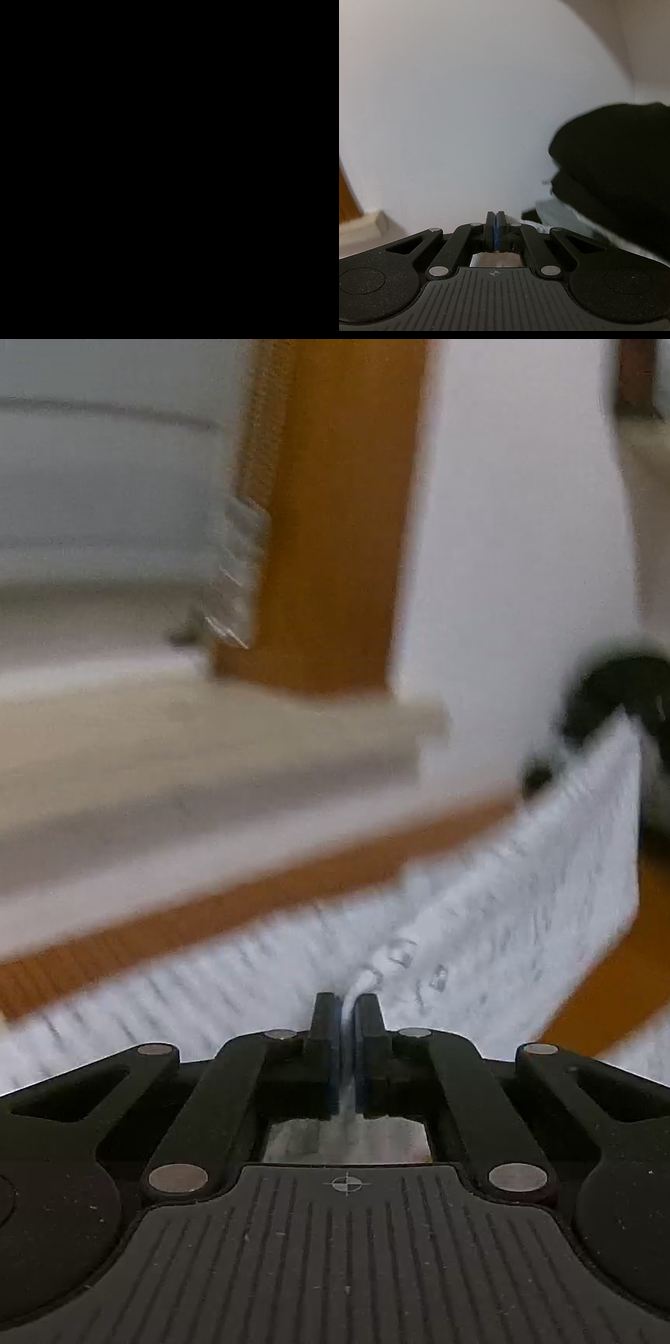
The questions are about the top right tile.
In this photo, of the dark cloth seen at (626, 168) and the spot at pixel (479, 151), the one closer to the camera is the dark cloth seen at (626, 168).
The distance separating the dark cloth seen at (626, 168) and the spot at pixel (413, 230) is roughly 31 centimetres.
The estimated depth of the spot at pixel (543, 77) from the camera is 27 centimetres.
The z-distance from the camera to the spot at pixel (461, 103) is 24 centimetres.
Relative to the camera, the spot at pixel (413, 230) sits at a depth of 27 centimetres.
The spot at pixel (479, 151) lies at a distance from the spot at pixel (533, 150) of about 9 centimetres.
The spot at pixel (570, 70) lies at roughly 28 centimetres from the camera.
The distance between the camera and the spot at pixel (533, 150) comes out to 30 centimetres.
